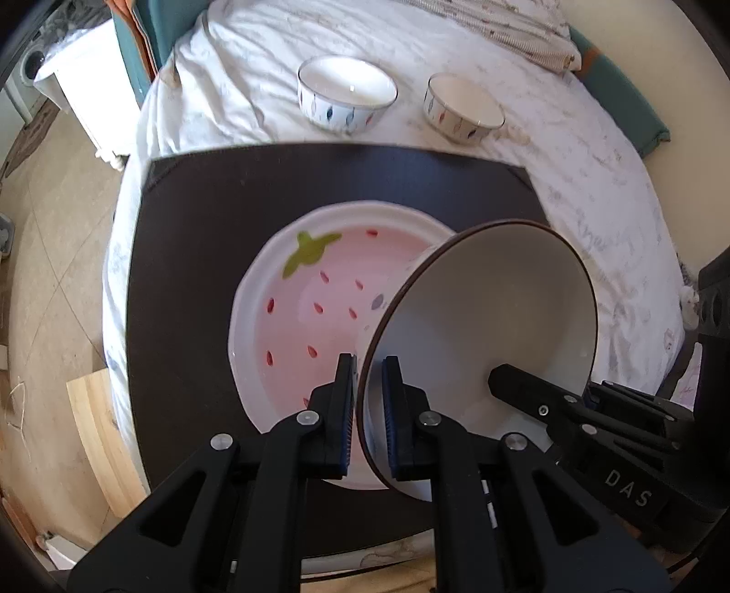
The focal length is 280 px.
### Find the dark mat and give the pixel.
(196, 256)

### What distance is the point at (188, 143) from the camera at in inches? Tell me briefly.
Around 9.1 in.

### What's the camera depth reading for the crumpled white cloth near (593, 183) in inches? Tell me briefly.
Looks like 15.3 in.

